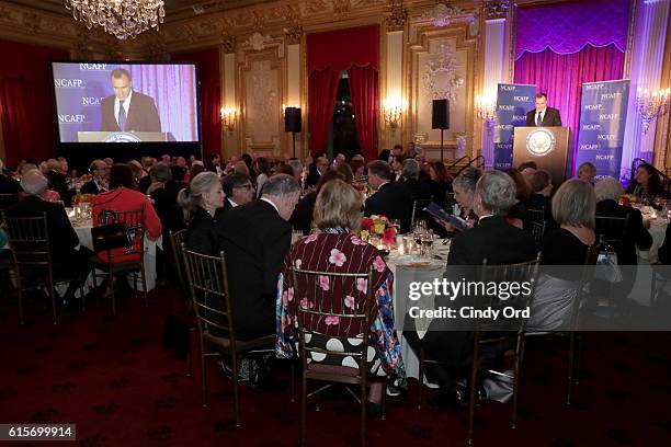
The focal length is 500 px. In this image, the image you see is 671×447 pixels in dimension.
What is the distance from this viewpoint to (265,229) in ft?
9.61

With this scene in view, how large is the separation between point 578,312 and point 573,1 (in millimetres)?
7805

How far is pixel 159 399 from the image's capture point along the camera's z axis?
331 centimetres

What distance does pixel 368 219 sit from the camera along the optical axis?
3996 mm

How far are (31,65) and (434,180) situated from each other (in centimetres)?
1058

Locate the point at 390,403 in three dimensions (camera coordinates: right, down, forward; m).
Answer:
(0.36, 1.16, 3.22)

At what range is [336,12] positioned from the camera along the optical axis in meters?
11.3

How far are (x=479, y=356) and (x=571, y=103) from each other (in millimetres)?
8000

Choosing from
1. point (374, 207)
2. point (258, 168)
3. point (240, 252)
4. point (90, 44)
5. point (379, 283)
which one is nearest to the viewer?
point (379, 283)

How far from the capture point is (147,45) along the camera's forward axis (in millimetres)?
14250

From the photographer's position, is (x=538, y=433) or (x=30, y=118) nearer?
(x=538, y=433)

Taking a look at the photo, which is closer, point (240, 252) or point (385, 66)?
point (240, 252)

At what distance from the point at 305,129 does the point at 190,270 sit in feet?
31.8

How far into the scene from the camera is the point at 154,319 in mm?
4758

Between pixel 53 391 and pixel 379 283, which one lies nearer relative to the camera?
pixel 379 283

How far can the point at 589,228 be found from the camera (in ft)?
11.0

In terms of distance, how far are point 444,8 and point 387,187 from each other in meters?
6.11

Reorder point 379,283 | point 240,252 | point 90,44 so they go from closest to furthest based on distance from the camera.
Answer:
point 379,283 < point 240,252 < point 90,44

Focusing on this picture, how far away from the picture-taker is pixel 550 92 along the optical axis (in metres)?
9.44

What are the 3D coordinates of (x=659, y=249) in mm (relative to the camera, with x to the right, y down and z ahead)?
(2982, 237, 4609)

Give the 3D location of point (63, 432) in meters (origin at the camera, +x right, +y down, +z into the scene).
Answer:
(-1.61, 1.24, 2.96)

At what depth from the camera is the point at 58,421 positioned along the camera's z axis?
10.1 feet

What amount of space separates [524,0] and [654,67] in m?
2.53
